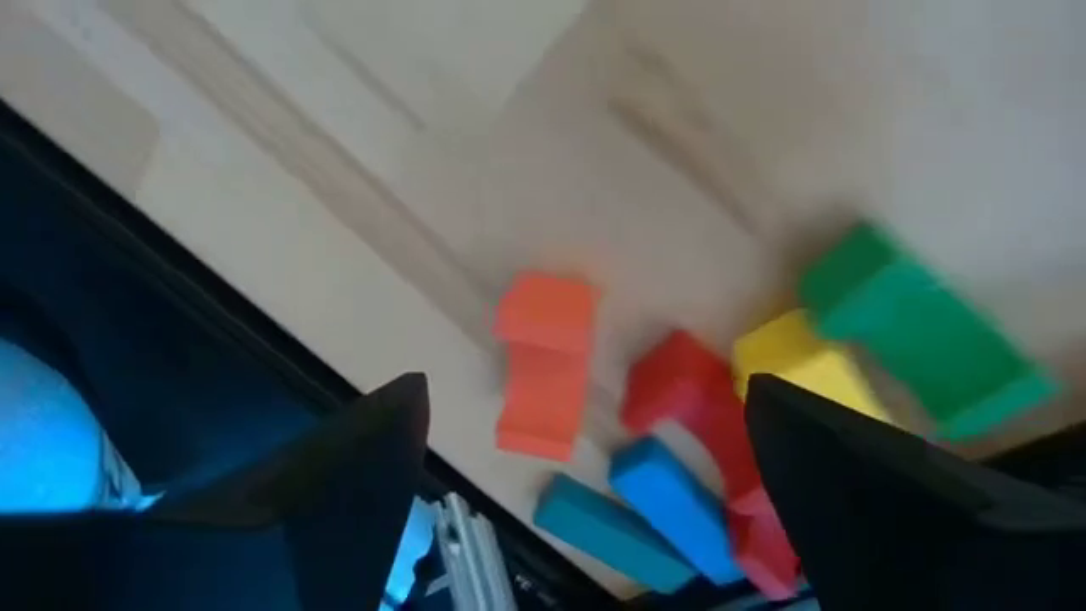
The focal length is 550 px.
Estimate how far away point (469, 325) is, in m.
0.22
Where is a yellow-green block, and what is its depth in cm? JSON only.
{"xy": [783, 348], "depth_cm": 16.7}
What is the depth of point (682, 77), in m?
0.15
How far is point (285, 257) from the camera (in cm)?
22.1
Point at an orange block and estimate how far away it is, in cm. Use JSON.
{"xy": [548, 302], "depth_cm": 18.5}
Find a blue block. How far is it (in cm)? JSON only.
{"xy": [579, 515], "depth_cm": 23.6}
